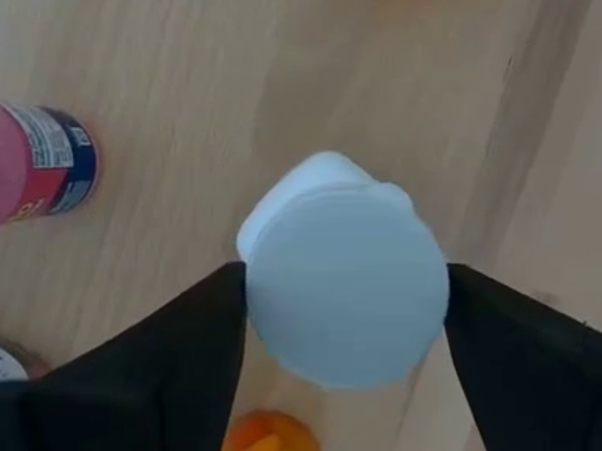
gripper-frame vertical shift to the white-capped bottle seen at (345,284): 1 centimetre up.
